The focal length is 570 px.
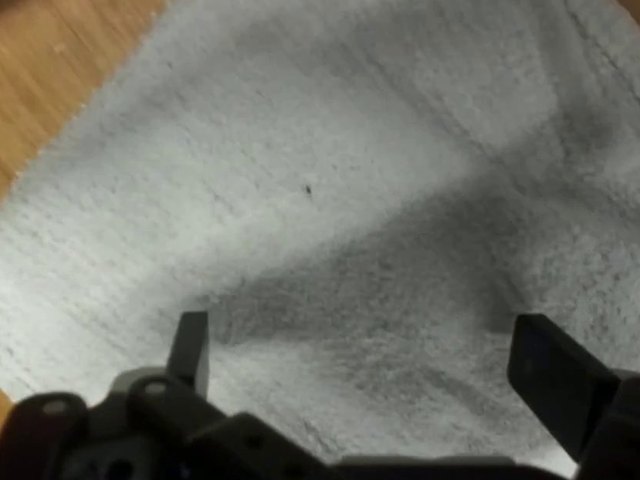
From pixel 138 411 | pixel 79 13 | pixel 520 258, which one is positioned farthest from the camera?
pixel 520 258

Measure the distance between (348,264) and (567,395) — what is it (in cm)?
6.5

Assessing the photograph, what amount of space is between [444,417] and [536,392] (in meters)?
0.051

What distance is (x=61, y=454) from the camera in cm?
9.0

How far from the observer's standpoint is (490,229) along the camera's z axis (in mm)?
168

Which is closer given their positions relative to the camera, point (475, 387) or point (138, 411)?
point (138, 411)

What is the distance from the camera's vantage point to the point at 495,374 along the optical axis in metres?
0.189

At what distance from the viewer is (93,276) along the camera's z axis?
0.168 m

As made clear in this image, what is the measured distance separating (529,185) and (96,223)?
0.124m

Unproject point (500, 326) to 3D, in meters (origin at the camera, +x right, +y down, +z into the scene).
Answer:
(0.055, 0.027, 0.181)

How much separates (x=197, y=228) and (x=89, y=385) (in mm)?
70

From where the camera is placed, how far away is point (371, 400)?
7.59 inches

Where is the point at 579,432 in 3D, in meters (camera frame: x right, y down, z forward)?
(0.058, 0.044, 0.134)

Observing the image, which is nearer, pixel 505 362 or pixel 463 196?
pixel 463 196

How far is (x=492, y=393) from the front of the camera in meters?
0.192

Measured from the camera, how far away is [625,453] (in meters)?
0.094

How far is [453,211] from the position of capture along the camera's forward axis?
166mm

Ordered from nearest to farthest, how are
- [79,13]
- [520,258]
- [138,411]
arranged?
[138,411]
[79,13]
[520,258]

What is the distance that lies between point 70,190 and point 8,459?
8.8 centimetres

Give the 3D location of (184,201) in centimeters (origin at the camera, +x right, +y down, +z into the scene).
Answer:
(-3.9, -1.1, 15.9)

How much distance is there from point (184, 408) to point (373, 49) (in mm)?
101

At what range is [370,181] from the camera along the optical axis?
0.528 feet
